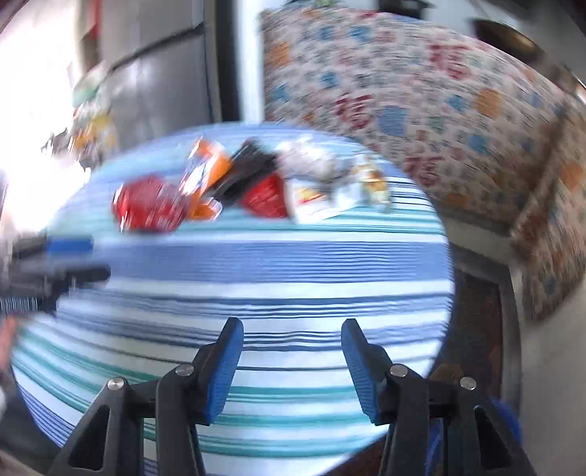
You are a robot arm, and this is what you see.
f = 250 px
How far from the patterned rug at [478, 321] is the red wrapper at [148, 204]?
Answer: roughly 930 millimetres
Quick check: how far is the spot at pixel [296, 408] from the spot at pixel [340, 227]?
Answer: roughly 159 millimetres
Find the depth of the spot at pixel [296, 408].
Answer: roughly 121 millimetres
Of the patterned rug at [478, 321] and the red wrapper at [148, 204], which one is farther from the camera?
Answer: the patterned rug
